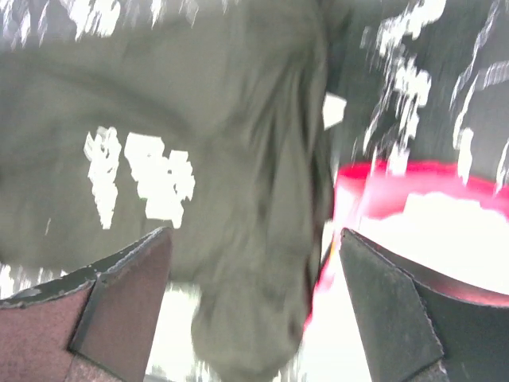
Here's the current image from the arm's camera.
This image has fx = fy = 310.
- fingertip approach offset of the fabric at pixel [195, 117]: 8.1 inches
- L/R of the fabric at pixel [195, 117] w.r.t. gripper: left
